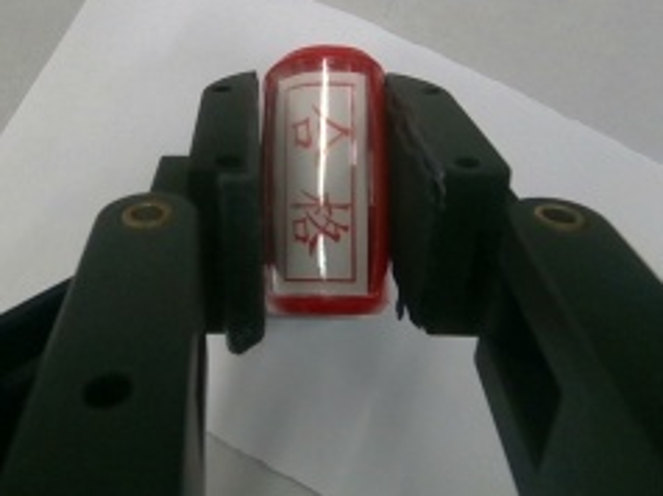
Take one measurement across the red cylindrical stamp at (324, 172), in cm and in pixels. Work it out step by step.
Physical span ≈ 4.7 cm
Opposite edges: (324, 45), (324, 313)
Span in the image = 313 − 45 = 268 px
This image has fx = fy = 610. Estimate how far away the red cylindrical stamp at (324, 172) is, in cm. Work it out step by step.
Depth = focal length × physical span / span in the image = 610 × 4.7 / 268 = 10.7 cm
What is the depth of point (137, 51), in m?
0.14
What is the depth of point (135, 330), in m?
0.06
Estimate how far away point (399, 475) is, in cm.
13.1
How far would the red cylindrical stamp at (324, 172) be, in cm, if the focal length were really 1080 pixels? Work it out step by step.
Depth = focal length × physical span / span in the image = 1080 × 4.7 / 268 = 18.9 cm
